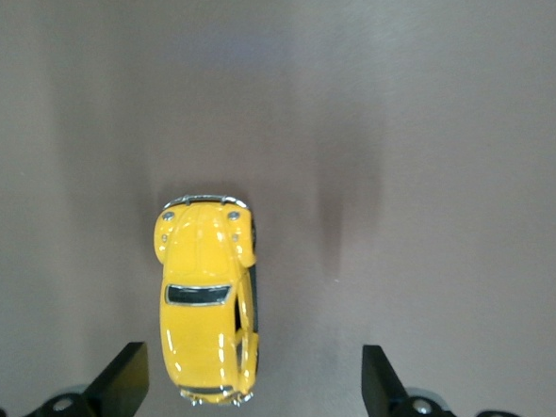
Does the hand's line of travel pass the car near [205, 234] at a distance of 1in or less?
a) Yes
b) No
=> b
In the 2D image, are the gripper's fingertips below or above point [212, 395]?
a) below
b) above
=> b
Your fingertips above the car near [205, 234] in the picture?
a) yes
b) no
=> b
